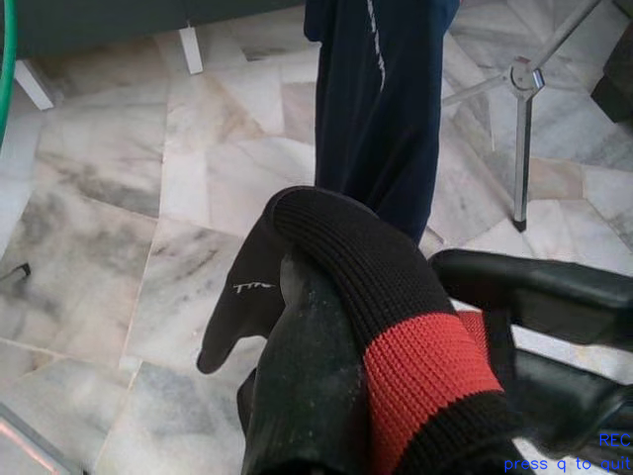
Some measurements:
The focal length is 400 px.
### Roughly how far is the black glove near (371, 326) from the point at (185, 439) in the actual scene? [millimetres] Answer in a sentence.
My estimate is 824 millimeters.

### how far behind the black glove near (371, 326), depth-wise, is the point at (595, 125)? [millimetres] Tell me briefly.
Approximately 1104 millimeters.

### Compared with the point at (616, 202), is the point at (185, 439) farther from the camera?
No

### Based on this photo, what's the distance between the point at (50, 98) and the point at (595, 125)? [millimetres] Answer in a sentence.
They're about 1524 millimeters apart.

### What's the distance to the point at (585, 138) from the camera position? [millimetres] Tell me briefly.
Around 1153 millimeters.

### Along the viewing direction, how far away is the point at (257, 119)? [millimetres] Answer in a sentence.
The point at (257, 119) sits about 1097 millimeters away.

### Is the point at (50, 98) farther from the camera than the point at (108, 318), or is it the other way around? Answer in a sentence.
The point at (50, 98) is further.

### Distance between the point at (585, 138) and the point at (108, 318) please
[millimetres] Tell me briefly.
1344 millimeters

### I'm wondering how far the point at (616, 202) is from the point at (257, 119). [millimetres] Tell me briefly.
Estimated: 999 millimeters.

